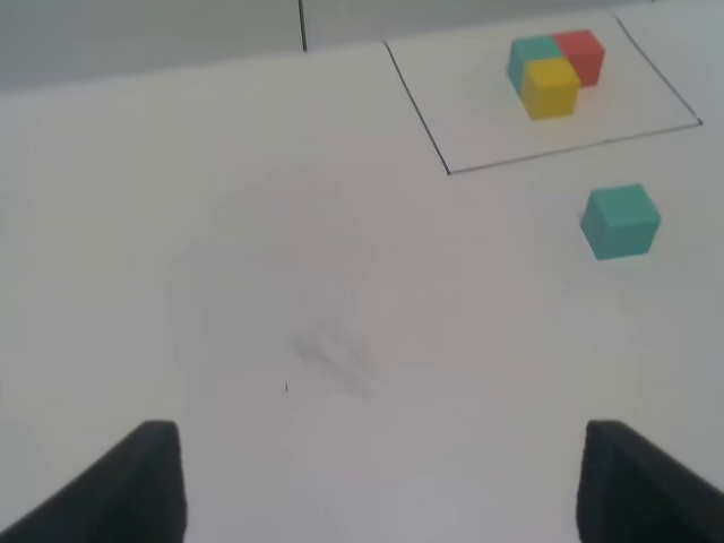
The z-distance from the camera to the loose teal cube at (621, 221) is 51.8 cm.
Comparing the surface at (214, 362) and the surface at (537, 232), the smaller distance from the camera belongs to the surface at (214, 362).
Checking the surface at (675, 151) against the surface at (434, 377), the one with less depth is the surface at (434, 377).
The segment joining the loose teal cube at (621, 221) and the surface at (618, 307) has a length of 6.5 cm.
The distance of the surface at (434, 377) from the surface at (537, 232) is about 16.7 cm.
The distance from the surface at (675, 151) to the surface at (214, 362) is 44.7 cm.
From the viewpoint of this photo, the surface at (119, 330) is 50.8 cm away.
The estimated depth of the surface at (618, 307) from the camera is 51.3 cm.
